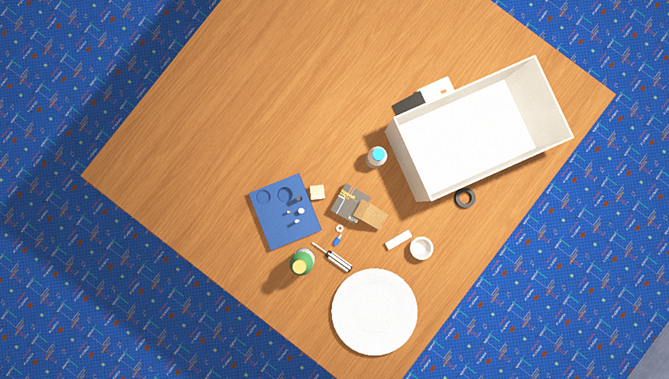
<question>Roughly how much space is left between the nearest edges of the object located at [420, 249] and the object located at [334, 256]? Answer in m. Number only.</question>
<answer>0.16</answer>
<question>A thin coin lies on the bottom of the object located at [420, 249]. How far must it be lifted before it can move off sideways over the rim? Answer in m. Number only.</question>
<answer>0.04</answer>
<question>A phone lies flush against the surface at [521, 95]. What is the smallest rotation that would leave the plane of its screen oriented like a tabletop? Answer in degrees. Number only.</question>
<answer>90</answer>
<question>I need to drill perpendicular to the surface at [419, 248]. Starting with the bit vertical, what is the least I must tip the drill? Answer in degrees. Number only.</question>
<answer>1</answer>
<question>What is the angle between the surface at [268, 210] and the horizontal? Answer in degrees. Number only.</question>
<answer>0</answer>
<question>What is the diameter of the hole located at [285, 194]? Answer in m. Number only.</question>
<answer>0.04</answer>
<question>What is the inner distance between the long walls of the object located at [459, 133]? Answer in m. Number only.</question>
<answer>0.20</answer>
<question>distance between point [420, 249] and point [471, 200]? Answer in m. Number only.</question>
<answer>0.18</answer>
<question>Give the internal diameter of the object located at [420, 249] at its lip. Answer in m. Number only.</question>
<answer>0.05</answer>
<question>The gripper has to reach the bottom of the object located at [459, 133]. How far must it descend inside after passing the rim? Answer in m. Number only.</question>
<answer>0.17</answer>
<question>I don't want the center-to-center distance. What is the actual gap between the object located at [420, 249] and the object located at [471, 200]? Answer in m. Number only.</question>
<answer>0.12</answer>
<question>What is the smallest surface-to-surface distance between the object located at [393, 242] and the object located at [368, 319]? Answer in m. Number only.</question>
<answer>0.05</answer>
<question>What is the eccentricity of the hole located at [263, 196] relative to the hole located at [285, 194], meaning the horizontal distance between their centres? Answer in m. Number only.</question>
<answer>0.06</answer>
